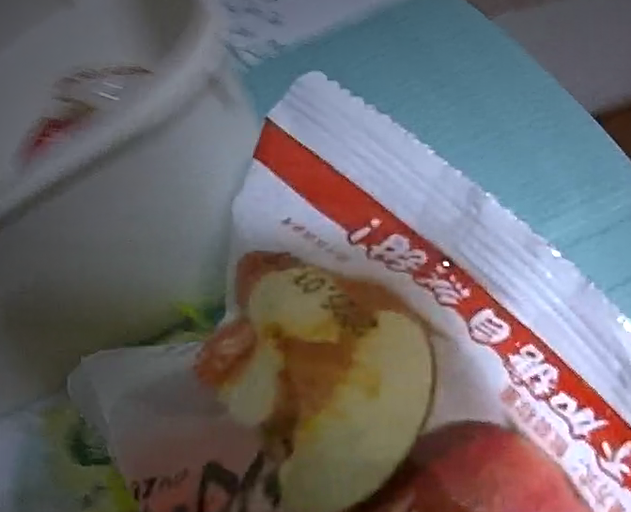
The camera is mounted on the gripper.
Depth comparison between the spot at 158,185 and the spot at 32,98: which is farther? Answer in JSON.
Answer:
{"result": "spot at 32,98"}
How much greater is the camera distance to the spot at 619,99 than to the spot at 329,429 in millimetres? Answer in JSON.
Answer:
{"result_mm": 873}
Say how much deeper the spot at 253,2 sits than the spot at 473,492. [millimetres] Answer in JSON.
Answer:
{"result_mm": 170}
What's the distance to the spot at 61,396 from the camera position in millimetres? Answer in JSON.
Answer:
{"result_mm": 174}
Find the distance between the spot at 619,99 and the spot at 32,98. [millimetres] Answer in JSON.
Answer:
{"result_mm": 1016}
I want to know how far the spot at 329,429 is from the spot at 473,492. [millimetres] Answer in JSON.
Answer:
{"result_mm": 24}
